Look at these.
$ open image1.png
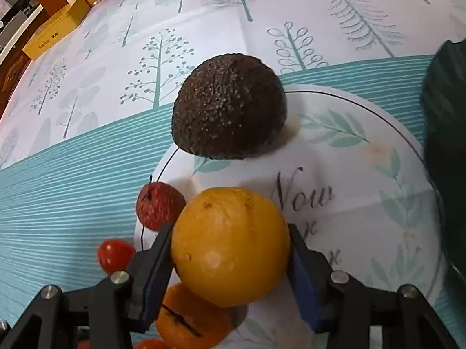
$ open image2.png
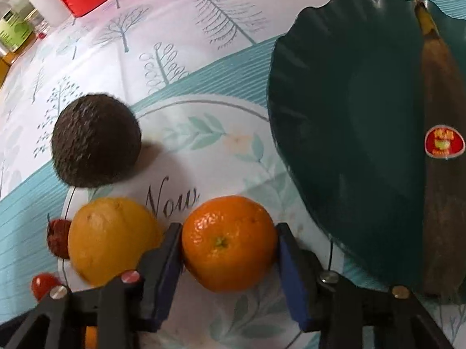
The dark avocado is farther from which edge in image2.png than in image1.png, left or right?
right
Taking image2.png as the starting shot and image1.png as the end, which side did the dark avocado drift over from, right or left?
left
